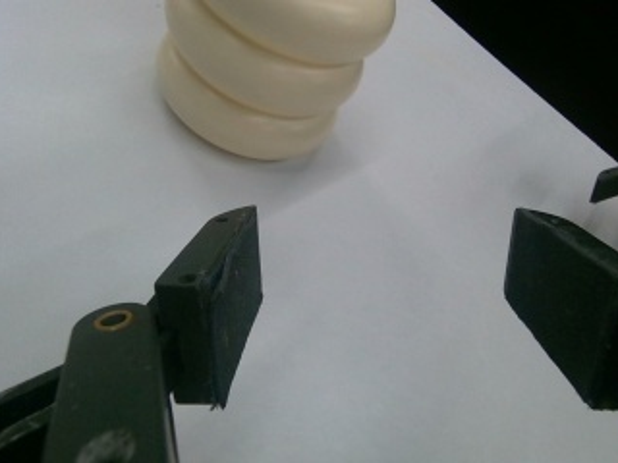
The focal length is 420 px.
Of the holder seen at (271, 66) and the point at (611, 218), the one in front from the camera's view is the holder seen at (271, 66).
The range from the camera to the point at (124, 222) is 7.3 inches.
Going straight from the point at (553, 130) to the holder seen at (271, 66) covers 14.9 inches.
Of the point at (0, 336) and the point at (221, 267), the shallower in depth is the point at (221, 267).
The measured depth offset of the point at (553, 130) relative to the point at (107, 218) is 9.9 inches.
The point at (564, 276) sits 3.2 inches from the camera.
